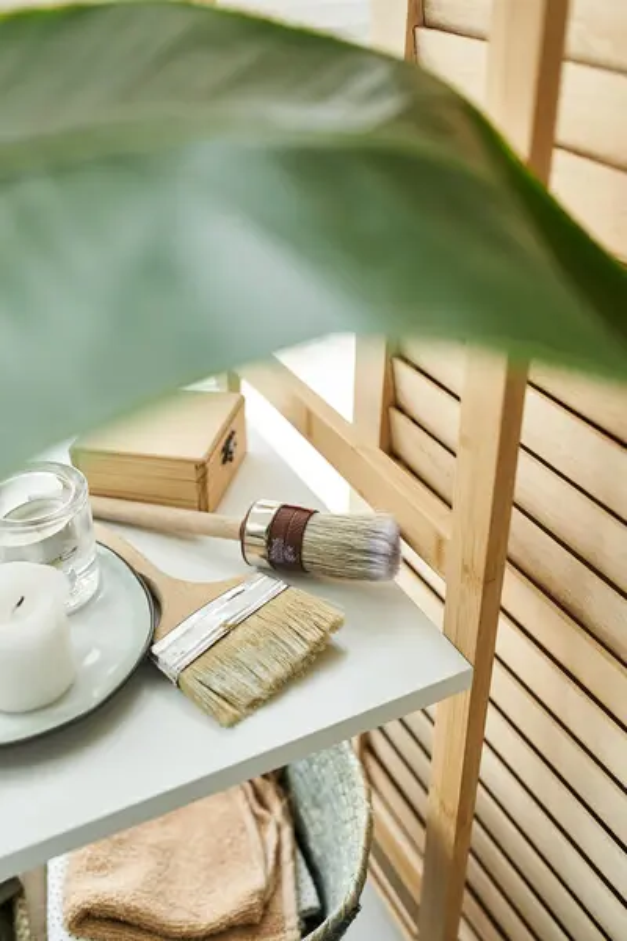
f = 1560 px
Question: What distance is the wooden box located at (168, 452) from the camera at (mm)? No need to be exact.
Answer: 1147 mm

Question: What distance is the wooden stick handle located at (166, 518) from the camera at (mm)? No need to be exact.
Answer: 1132 mm

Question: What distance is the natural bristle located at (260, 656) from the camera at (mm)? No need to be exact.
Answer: 1019 mm

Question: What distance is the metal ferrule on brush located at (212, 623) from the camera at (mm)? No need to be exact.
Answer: 1041 mm

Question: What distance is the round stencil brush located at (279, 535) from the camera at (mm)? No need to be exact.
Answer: 1081 mm

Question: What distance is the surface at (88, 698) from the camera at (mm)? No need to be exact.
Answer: 998 mm

